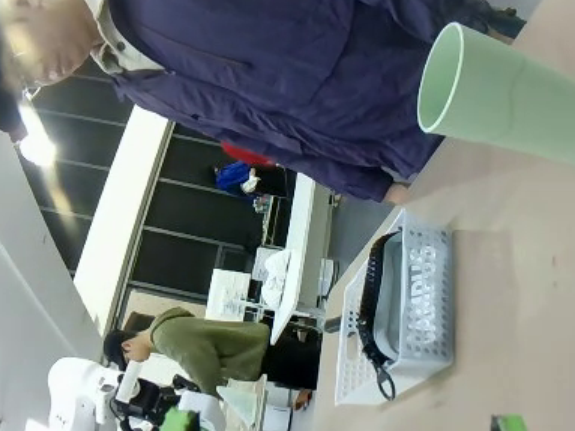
<question>does the camera sit more than 30cm from pixel [440, 68]</question>
<answer>yes</answer>
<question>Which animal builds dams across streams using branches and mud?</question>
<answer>The beaver</answer>
<question>Pixel [440, 68] to pixel [143, 281], how far? Use centimetres.</question>
<answer>Pixel [440, 68] and pixel [143, 281] sit about 527.1cm from each other.</answer>
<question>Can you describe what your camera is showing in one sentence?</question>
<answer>A sideways view of a workspace shows a pale green cup and a white basket holding a pouch-like item on a table, with a person in a dark blue jacket beside it and another person in an olive green top near a white robot arm in the background.</answer>
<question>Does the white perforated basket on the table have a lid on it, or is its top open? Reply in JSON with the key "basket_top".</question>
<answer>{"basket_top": "open"}</answer>
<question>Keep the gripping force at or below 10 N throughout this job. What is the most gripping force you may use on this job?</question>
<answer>I may use at most 10 N of gripping force.</answer>
<question>Straight-line distance, the point near [391, 296] to pixel [356, 50]? Use centimetres.</question>
<answer>distance from the point near [391, 296] to pixel [356, 50] is roughly 33.7cm</answer>
